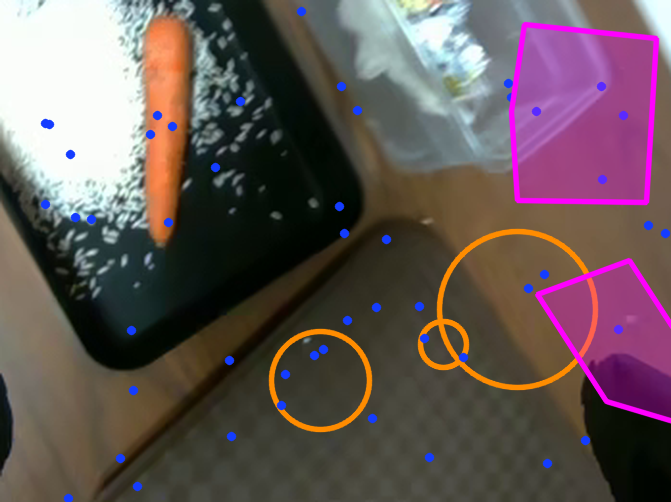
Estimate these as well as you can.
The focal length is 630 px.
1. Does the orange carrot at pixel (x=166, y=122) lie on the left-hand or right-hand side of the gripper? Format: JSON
{"value": "left"}
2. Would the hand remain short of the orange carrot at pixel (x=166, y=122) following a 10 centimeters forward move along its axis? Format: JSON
{"value": true}
